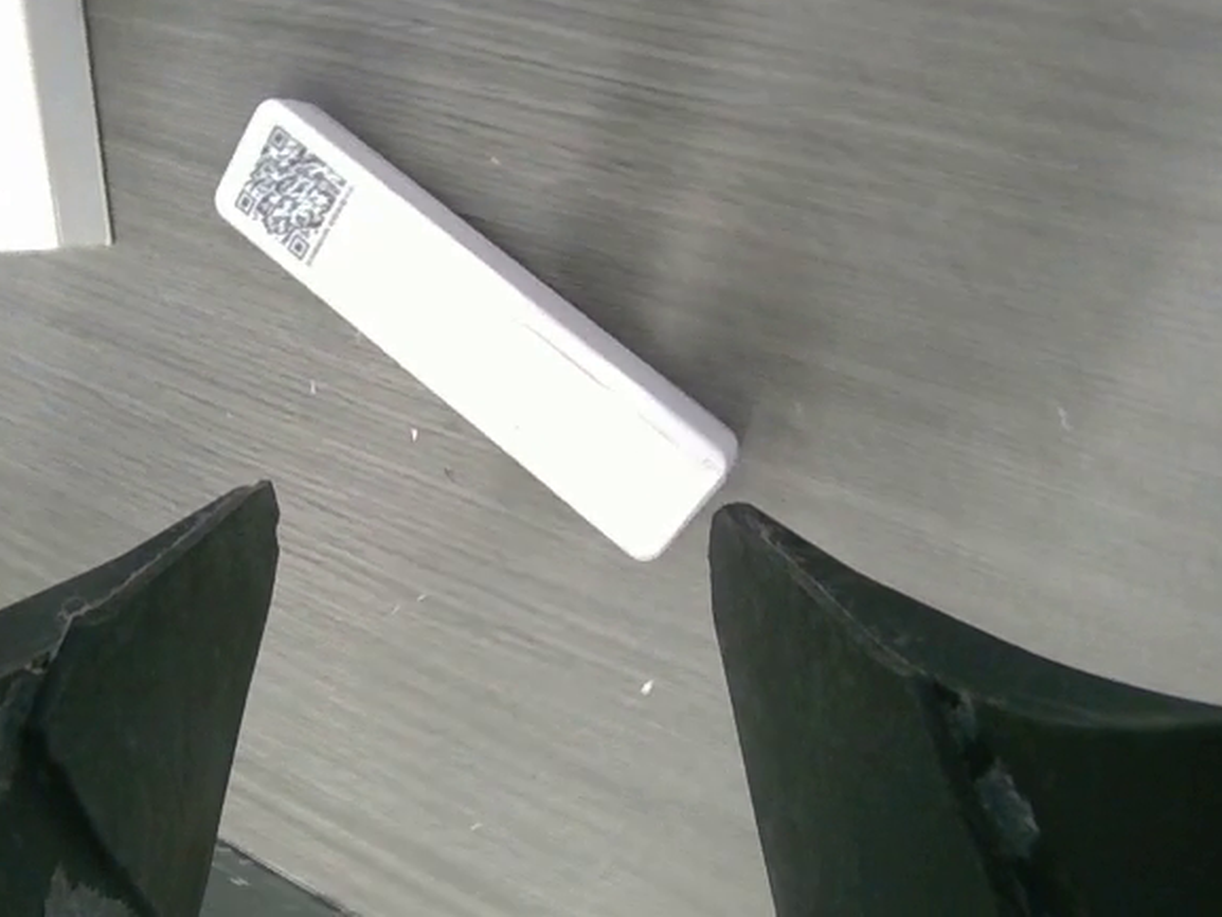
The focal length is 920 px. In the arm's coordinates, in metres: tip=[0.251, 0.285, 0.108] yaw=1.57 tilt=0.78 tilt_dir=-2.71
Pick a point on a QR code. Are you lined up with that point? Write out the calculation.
QR code: at (293, 195)
Going straight down, the gripper lands at: (614, 431)
Gap right in the image ≈ -0.086 m
Gap up in the image ≈ 0.055 m
Image right, in the arm's axes = (cos(yaw), sin(yaw)) = (cos(1.57), sin(1.57)) = (0.001, 1.000)
Image up, in the arm's axes = (-sin(yaw), cos(yaw)) = (-1.000, 0.001)
Move = gap right * image right + gap up * image up = -0.086 * (0.001, 1.000) + 0.055 * (-1.000, 0.001) = (-0.055, -0.086) m
Goal = tip + move = (0.251, 0.285) + (-0.055, -0.086) = (0.196, 0.199) m
Length of the move = sqrt((-0.055)^2 + (-0.086)^2) = 0.102 m
Lined up (within 0.02 m)? 0.102 >= 0.02, so no
